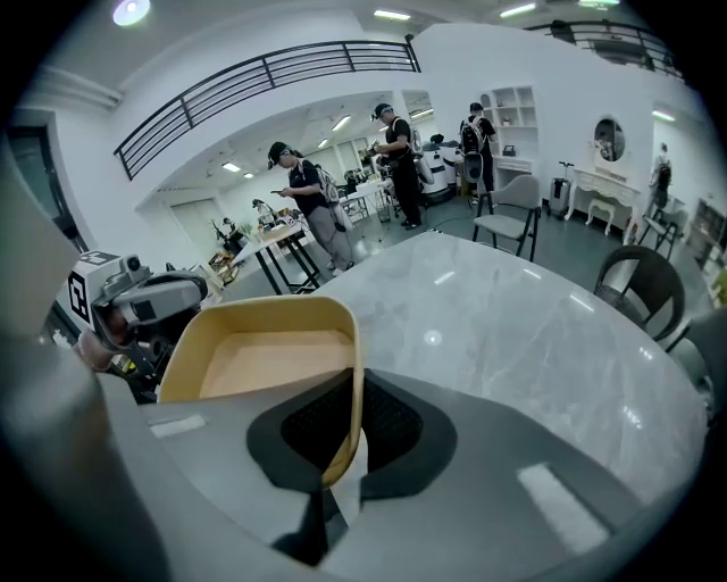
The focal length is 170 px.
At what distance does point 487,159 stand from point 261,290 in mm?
4127

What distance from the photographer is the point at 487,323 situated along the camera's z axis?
30.1 cm

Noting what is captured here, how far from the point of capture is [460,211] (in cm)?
229.6

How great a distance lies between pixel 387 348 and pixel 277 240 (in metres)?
1.294

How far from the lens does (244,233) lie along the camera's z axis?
127.7 cm

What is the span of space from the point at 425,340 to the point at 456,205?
303.5 cm

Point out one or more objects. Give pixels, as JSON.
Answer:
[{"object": "tan container", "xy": [267, 359]}]

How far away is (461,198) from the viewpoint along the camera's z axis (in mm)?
2710

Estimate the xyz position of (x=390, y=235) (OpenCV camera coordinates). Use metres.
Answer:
(0.417, -0.700, 2.326)

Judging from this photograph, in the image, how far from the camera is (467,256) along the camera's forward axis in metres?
0.474

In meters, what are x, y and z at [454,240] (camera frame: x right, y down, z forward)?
(0.335, -0.161, 0.553)

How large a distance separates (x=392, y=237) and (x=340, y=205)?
889 mm

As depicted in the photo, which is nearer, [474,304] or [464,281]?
[474,304]

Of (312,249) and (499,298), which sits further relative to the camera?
(312,249)

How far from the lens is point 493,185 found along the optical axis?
7.145 feet

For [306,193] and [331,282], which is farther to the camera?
[306,193]

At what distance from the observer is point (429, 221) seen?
2330 millimetres

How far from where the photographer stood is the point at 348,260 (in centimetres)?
194.8
